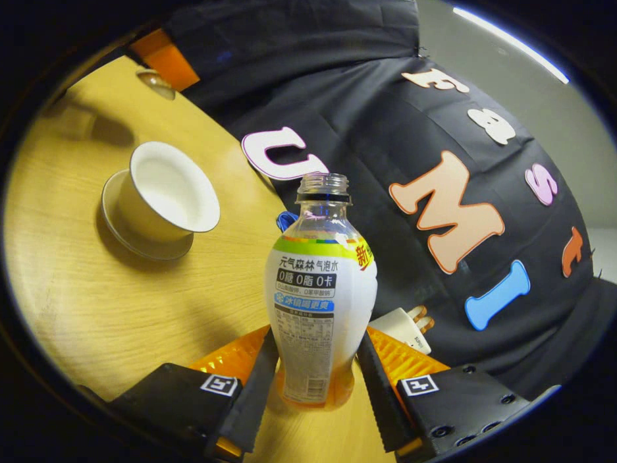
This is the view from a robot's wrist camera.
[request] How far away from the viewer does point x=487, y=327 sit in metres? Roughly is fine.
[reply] 0.51 metres
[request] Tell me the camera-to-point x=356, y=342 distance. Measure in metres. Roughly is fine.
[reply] 0.10 metres
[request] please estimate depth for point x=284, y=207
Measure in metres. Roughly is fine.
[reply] 0.81 metres
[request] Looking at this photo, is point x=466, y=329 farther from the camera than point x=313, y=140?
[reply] No
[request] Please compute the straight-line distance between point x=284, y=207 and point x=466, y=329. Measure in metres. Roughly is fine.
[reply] 0.91 metres
